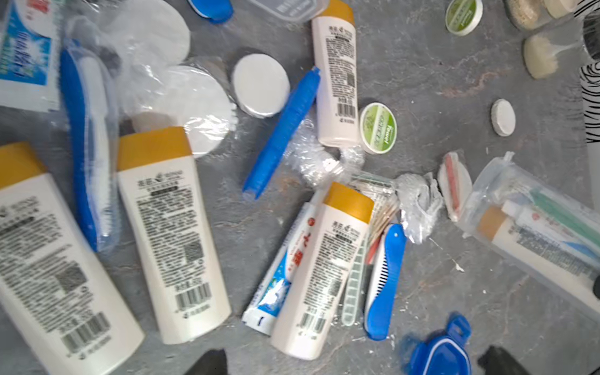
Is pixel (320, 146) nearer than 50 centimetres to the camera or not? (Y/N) Y
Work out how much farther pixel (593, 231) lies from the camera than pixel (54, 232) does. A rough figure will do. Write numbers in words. Five centimetres
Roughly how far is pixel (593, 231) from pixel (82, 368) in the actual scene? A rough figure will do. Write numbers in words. Thirty-four centimetres
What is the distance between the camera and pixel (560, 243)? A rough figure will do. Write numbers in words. Twenty-six centimetres
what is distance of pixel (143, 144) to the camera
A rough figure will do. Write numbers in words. Twenty-two centimetres
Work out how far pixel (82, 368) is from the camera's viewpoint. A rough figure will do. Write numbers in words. Twenty-one centimetres
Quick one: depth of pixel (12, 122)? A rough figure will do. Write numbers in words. Twenty-two centimetres
